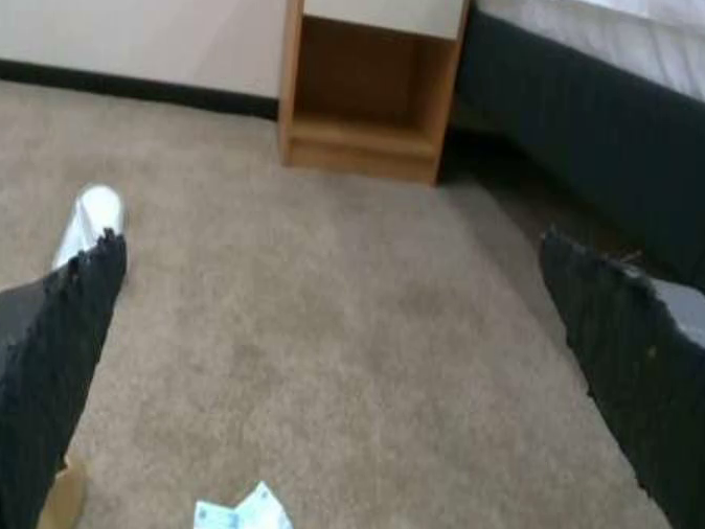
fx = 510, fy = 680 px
[request] Please tell me the depth of pixel 58,512 as seen from the camera. (in centimeters) Answer in JSON.
[reply] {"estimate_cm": 43.1}
[request] Please tell me the depth of pixel 360,233 as seen from the camera. (in centimeters) Answer in JSON.
[reply] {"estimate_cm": 105.6}
[request] Please tell me the depth of pixel 520,28 as seen from the camera. (in centimeters) Answer in JSON.
[reply] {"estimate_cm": 103.9}
[request] Please tell me the depth of pixel 222,130 as seen from the camera. (in centimeters) Answer in JSON.
[reply] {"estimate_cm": 137.4}
[request] Please tell me the depth of pixel 185,61 as seen from the camera. (in centimeters) Answer in JSON.
[reply] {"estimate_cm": 142.7}
[request] Please tell me the depth of pixel 321,129 as seen from the camera. (in centimeters) Answer in JSON.
[reply] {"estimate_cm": 127.4}
[request] Compute the depth of pixel 512,118 in camera coordinates. (in centimeters) Answer in JSON.
[reply] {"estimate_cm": 107.8}
